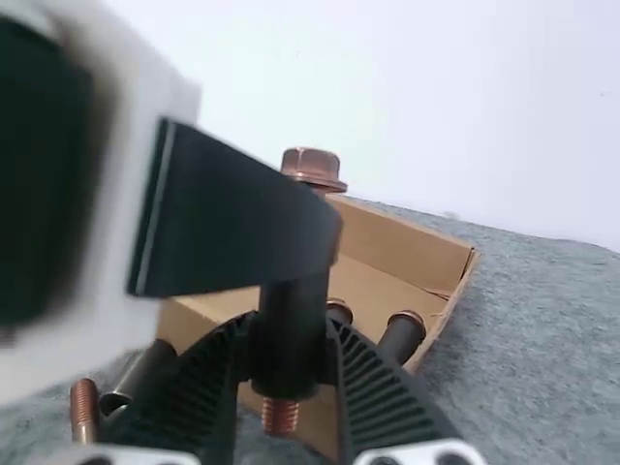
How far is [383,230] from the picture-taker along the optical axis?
316 millimetres

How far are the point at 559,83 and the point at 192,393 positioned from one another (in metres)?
0.40

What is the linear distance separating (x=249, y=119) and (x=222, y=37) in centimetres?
8.5

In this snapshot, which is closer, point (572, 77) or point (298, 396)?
point (298, 396)

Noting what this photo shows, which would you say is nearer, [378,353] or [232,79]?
[378,353]

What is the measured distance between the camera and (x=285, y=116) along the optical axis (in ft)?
1.52

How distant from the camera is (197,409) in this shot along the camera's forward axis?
0.09 metres

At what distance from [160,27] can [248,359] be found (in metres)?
0.45

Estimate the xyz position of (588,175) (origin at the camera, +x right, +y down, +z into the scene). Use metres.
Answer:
(0.256, -0.049, 0.398)

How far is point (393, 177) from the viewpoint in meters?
0.46

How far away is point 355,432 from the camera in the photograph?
82mm

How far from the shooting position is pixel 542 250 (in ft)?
1.30

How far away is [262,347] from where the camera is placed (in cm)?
11.9

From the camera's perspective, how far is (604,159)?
388mm

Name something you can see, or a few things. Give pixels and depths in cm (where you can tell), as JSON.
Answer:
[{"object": "black sleeve", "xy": [288, 335], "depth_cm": 11.6}, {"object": "dark sleeve", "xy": [145, 374]}, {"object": "loose copper bolt", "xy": [86, 407]}]

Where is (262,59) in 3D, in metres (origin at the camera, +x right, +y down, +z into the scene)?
(-0.044, -0.172, 0.444)

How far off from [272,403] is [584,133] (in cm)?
38.7
